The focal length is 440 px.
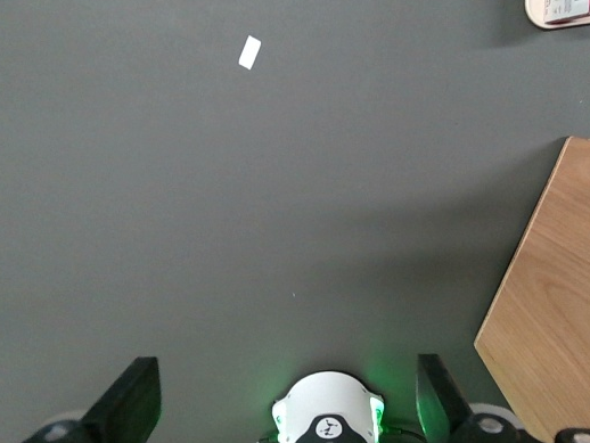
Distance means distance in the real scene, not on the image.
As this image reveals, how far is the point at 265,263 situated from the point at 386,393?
311mm

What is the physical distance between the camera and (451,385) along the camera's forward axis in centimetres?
12.2

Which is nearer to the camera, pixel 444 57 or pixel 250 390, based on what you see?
pixel 444 57

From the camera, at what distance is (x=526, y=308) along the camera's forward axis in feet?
1.916

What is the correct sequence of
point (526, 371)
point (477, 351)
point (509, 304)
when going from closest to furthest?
point (526, 371) < point (509, 304) < point (477, 351)

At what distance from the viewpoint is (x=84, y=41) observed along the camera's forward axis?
1.890 feet

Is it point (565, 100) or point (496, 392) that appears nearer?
point (565, 100)

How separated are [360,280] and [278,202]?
17.6cm

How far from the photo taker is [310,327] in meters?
0.704

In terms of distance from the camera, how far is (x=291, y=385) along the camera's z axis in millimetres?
742

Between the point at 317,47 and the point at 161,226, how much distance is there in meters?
0.335

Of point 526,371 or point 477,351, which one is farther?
point 477,351

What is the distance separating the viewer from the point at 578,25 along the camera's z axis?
0.549 m

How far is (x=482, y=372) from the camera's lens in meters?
0.724

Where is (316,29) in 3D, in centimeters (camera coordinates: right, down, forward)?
(2.7, -24.7, 56.2)

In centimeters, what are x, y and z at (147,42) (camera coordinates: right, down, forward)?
(-18.9, -23.0, 57.4)

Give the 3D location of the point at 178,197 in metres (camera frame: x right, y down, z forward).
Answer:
(-0.166, -0.034, 0.641)

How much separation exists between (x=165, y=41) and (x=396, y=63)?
301 millimetres

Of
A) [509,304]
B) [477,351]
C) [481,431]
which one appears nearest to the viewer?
[481,431]

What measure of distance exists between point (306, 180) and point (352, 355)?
0.993ft

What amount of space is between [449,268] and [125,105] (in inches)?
20.44

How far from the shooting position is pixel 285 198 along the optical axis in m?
0.637

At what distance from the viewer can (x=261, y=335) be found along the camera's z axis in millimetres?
712
